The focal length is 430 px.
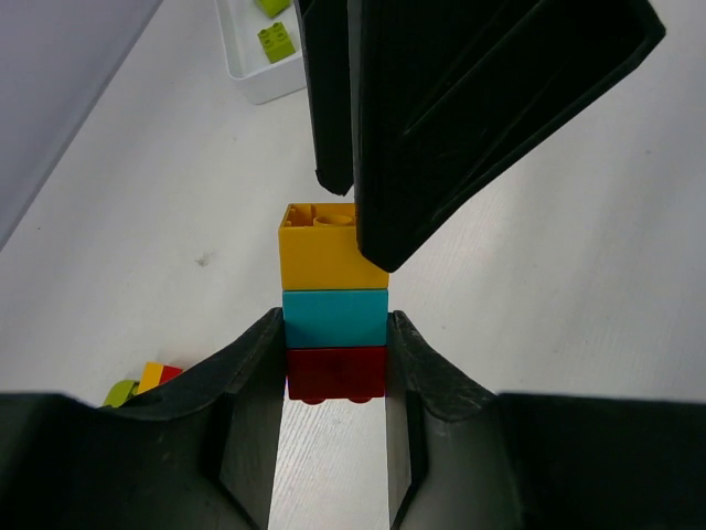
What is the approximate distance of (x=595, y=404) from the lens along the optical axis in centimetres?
3.4

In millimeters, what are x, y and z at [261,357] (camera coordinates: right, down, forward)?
(-21, 20, 103)

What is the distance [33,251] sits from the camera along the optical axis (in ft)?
1.614

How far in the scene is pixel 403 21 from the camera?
0.084m

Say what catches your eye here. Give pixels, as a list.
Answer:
- white tray (245, 77)

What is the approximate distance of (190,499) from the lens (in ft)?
0.212

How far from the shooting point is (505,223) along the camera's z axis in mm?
377

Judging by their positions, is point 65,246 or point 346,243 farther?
point 65,246

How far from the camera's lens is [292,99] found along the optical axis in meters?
0.468

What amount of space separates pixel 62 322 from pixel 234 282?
20.1cm

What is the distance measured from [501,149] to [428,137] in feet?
0.060

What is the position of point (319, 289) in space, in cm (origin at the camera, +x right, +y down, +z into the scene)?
(-0.8, 0.5, 12.5)

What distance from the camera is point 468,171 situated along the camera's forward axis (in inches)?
4.08

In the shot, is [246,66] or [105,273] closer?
[105,273]

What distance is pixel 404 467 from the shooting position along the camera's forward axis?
0.078 meters

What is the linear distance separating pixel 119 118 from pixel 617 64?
1.856 feet

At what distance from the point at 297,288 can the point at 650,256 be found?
0.338 metres

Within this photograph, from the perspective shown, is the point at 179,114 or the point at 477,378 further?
the point at 179,114
